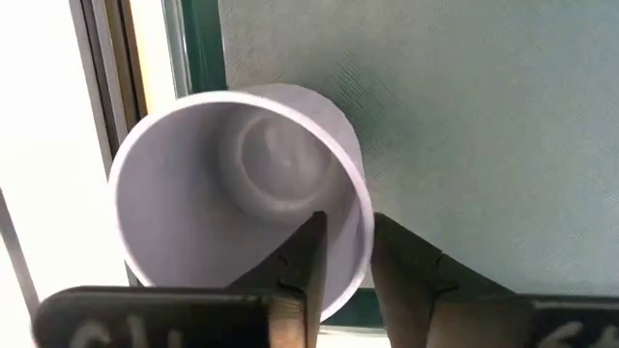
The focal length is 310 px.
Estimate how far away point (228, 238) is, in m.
0.15
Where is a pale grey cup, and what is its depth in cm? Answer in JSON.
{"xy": [235, 162], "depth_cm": 17.6}
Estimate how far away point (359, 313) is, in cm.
20.7
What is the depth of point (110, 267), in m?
0.22
